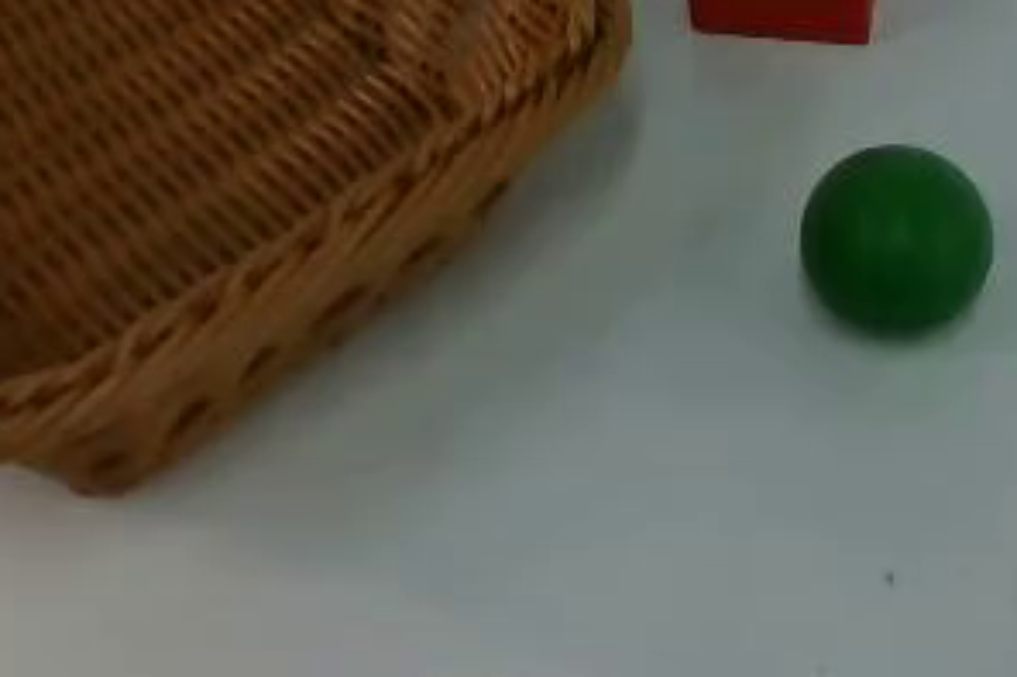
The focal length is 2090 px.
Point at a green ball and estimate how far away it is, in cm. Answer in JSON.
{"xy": [895, 242], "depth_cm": 45.6}
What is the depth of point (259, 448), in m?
0.474
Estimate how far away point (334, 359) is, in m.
0.489
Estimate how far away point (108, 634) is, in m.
0.445
